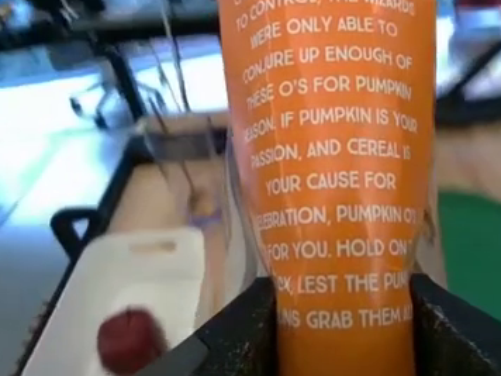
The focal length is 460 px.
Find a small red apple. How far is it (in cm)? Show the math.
Location: (128, 340)
Opposite edges: (100, 358), (157, 324)
Apparent size = √((157 - 100)² + (358 - 324)²) = 66 px
Physical size ≈ 5.8 cm
Distance = focal length · physical size / apparent size = 460 · 5.8 / 66 = 40.4 cm
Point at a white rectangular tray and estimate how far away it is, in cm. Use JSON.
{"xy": [142, 269], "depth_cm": 53.9}
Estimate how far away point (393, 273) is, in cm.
9.1
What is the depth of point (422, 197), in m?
0.101
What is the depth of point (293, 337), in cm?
9.1
